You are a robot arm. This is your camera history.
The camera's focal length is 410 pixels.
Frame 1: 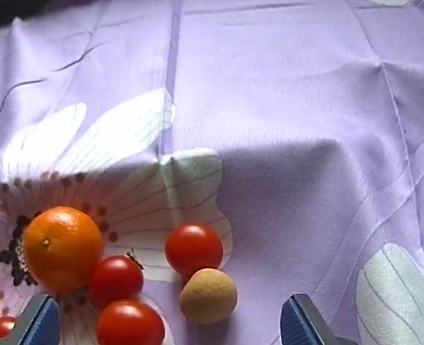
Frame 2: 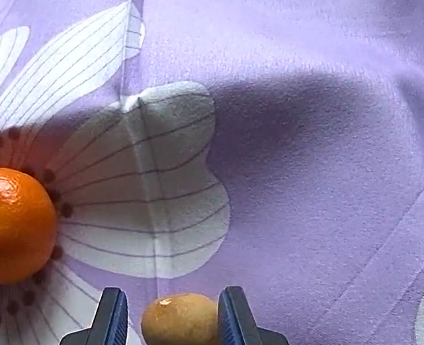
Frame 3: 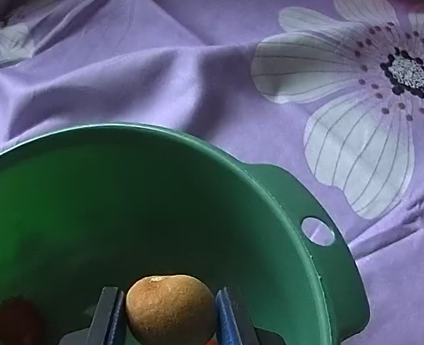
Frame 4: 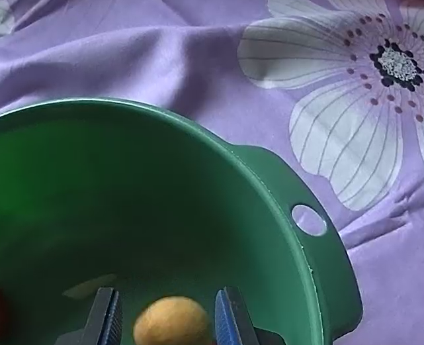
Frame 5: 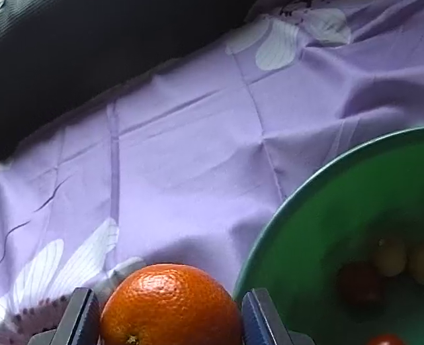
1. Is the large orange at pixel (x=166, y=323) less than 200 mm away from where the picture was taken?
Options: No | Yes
Yes
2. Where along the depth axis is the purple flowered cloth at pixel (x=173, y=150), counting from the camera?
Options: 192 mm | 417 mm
417 mm
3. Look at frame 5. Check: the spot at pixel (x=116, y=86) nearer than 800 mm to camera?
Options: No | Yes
Yes
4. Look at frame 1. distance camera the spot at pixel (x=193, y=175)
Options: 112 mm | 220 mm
220 mm
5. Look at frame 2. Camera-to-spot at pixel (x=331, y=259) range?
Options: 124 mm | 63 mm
124 mm
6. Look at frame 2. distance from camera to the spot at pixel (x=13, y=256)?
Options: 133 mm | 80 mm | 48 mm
133 mm
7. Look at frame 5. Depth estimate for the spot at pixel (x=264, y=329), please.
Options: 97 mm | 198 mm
97 mm
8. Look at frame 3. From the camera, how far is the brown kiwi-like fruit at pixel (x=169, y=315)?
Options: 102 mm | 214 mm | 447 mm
102 mm
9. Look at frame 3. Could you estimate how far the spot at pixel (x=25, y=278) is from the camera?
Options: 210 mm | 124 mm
210 mm
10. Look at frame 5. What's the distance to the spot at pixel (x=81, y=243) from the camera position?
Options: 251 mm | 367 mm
367 mm
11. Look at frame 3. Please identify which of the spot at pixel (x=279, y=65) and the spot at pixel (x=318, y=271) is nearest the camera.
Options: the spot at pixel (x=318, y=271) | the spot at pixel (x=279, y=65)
the spot at pixel (x=318, y=271)
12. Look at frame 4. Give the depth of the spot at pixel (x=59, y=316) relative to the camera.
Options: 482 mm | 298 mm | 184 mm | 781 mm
184 mm
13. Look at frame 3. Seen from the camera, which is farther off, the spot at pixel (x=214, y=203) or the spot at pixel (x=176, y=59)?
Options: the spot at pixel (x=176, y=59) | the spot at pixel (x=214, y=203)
the spot at pixel (x=176, y=59)
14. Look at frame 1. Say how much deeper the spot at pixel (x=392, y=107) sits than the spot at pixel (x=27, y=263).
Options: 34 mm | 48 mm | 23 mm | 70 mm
48 mm
